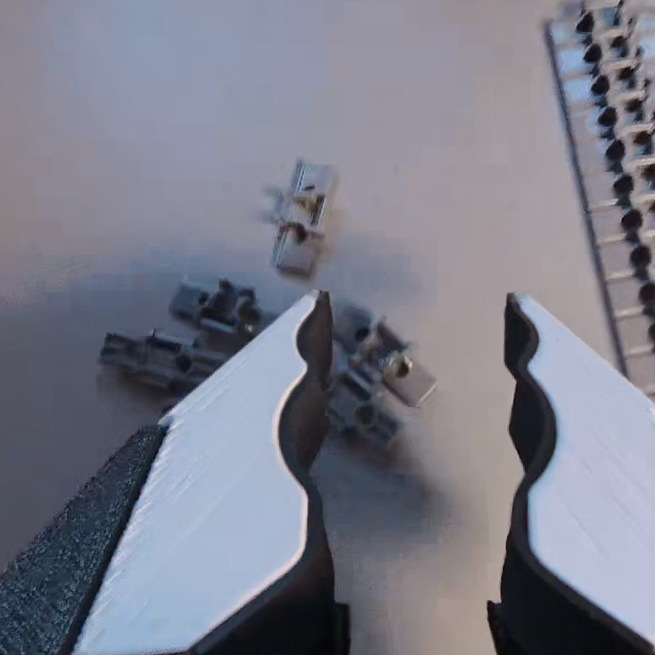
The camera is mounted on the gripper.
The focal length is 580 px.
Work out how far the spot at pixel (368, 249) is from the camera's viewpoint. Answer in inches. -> 7.5
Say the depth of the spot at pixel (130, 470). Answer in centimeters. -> 8.9
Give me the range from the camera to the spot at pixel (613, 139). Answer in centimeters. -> 17.8
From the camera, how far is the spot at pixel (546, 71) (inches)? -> 7.6
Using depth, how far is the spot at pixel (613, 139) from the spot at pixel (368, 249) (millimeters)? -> 87
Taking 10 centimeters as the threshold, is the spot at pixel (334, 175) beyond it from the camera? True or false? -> True.
